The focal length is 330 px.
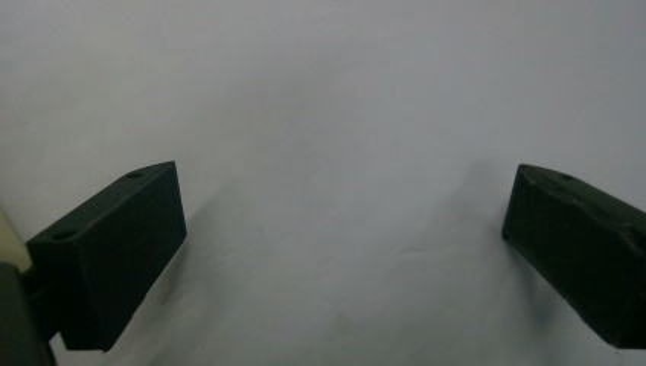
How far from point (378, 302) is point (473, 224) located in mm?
37

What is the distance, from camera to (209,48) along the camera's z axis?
13.1 cm

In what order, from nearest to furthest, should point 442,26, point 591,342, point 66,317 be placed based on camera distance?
point 66,317 < point 591,342 < point 442,26

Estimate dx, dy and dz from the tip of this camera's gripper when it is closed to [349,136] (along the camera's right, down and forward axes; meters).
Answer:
(-0.001, -0.022, 0.000)

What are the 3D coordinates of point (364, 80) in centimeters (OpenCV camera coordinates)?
(1.6, -3.8, 12.3)

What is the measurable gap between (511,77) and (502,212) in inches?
2.22

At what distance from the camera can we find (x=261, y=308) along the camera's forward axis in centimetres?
9.0

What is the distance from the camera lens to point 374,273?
9.4 cm

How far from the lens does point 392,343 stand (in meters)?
0.09

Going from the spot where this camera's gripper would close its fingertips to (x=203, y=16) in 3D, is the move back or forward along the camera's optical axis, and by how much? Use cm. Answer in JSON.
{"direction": "forward", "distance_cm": 2.6}

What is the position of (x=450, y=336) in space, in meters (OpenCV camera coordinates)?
(0.034, 0.041, 0.087)

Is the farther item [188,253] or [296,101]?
[296,101]

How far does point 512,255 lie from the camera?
95mm

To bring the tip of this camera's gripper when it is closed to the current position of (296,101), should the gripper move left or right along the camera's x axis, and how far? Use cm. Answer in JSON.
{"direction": "left", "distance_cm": 2.0}

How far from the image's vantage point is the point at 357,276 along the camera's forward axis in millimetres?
93

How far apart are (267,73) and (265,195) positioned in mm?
50

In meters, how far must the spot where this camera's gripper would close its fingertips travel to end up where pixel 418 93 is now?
0.05

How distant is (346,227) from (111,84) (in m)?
0.10

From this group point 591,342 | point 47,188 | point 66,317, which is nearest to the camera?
point 66,317

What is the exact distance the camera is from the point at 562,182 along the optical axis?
72mm

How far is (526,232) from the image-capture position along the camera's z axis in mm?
77

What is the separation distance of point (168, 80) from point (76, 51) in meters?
0.04

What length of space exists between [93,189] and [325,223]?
2.99 inches

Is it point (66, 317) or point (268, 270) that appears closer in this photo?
point (66, 317)

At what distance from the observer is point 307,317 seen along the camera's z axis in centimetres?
8.9

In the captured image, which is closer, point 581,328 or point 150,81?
point 581,328

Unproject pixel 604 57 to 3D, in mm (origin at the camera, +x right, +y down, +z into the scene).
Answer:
(110, -49, 128)
